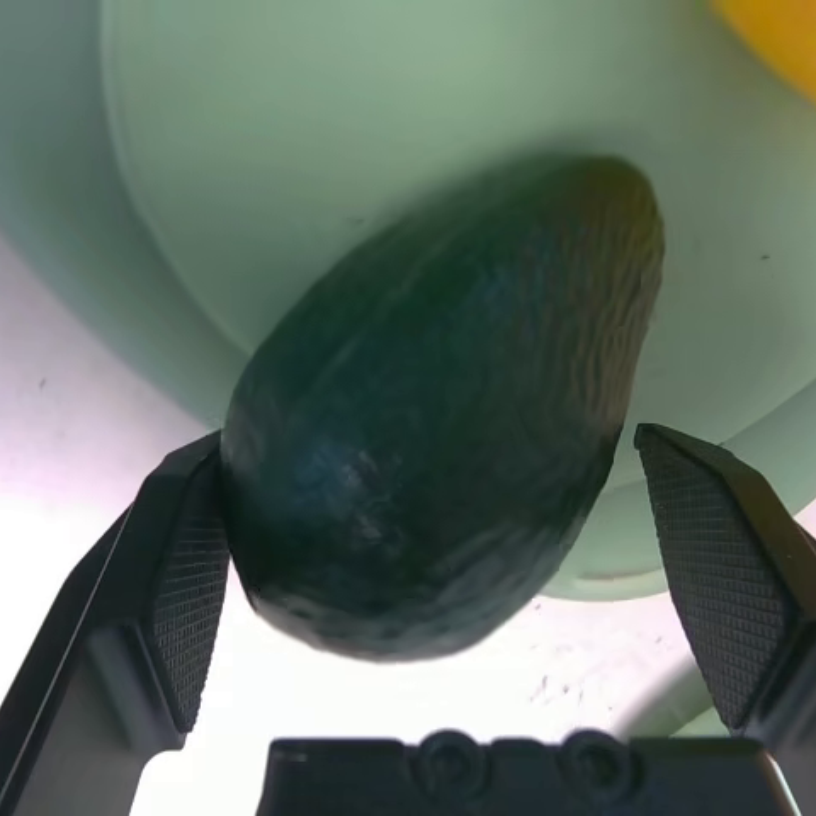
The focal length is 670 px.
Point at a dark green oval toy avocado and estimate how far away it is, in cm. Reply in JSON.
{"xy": [439, 408], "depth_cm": 9.3}
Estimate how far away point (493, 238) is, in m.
0.10
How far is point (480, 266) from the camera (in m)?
0.10
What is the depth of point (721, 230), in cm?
12.9
